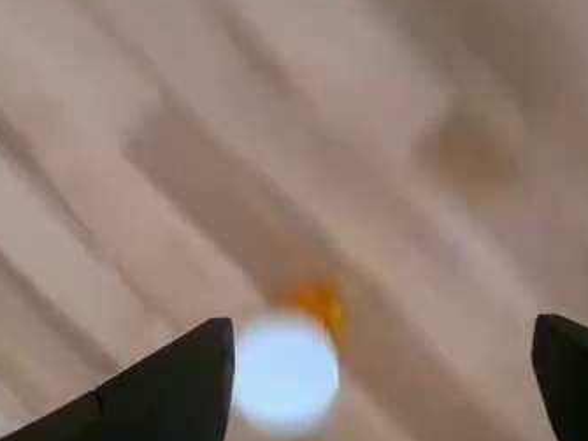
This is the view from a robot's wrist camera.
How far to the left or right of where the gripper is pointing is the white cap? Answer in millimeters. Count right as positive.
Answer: -31
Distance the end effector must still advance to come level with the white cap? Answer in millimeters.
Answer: 94
